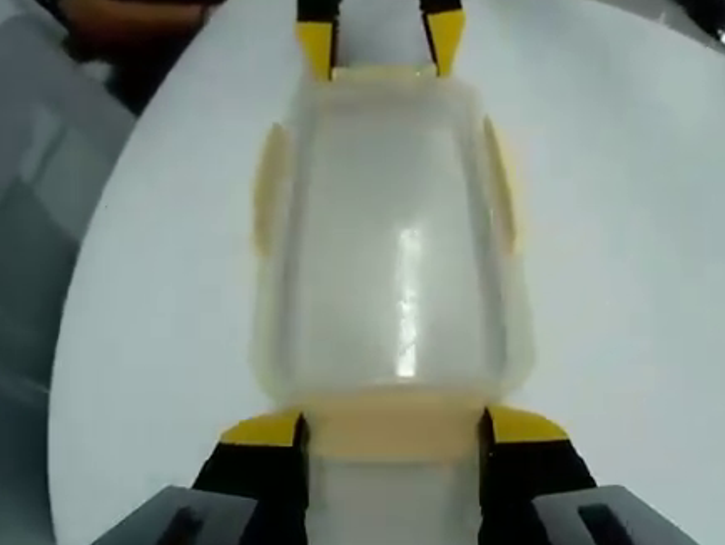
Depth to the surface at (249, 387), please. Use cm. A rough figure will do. Approx. 15 centimeters.
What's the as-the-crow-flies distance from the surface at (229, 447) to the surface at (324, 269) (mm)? Approx. 91 millimeters.
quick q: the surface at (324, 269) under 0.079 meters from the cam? No.
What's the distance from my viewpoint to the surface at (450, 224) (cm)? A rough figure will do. Approx. 16 centimeters.
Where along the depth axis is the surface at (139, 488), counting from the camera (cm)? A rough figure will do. Approx. 13 centimeters.
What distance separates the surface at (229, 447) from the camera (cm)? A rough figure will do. Approx. 8 centimeters.
